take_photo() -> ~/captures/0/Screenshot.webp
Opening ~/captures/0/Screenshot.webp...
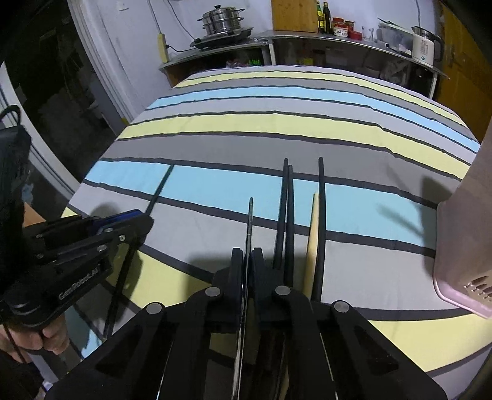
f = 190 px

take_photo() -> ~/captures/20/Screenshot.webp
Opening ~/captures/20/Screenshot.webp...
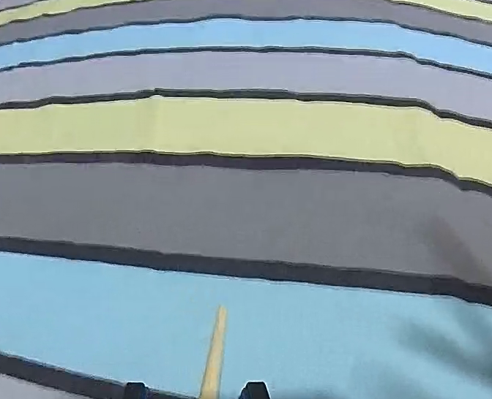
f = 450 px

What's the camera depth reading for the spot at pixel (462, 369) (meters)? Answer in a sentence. I'd estimate 0.120m.
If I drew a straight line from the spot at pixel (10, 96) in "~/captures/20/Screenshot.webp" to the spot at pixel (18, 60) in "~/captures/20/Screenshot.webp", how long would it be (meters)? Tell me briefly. Roughly 0.059m.
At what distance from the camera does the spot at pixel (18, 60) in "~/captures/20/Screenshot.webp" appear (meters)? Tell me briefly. About 0.300m.
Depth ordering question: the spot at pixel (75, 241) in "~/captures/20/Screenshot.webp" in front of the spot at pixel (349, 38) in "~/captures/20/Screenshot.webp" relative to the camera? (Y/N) Y
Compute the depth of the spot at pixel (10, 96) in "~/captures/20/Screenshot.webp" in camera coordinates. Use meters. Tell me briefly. Estimated at 0.259m.
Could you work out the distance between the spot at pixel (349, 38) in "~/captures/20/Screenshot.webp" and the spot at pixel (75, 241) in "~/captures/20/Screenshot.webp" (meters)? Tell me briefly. Best guess: 0.201m.
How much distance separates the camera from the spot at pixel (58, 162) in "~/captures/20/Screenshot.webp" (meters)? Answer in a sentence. I'd estimate 0.204m.
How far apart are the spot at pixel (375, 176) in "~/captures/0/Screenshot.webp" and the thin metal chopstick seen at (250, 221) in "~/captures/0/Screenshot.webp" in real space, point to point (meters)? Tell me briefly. 0.122m
